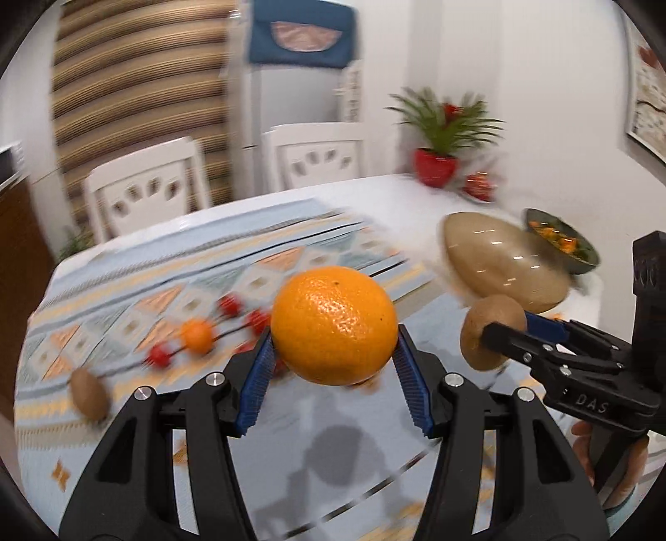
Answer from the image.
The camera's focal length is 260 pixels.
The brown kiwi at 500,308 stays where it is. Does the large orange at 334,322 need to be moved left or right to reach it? right
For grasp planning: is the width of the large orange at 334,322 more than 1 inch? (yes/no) yes
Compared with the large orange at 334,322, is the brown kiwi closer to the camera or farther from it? farther
